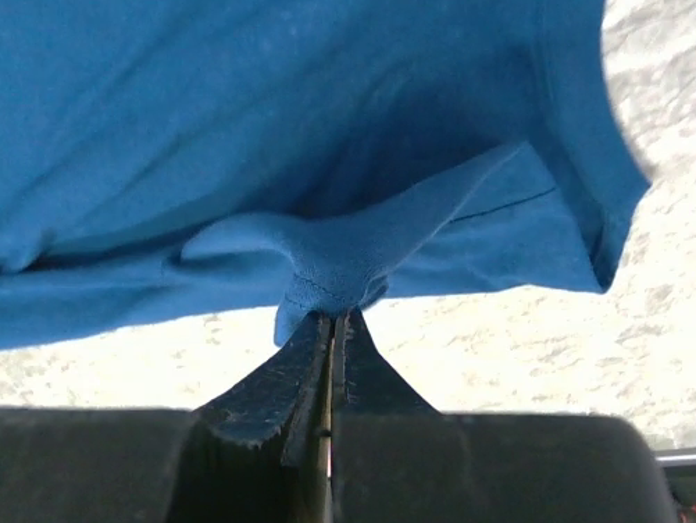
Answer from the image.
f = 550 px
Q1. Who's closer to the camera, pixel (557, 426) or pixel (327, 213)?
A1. pixel (557, 426)

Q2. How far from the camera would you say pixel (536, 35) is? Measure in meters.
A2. 0.231 metres

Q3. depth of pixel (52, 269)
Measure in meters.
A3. 0.357 metres

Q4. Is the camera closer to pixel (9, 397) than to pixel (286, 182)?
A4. no

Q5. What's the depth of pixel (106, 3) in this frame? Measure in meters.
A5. 0.251 metres

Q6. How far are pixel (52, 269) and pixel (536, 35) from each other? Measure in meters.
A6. 0.319 metres

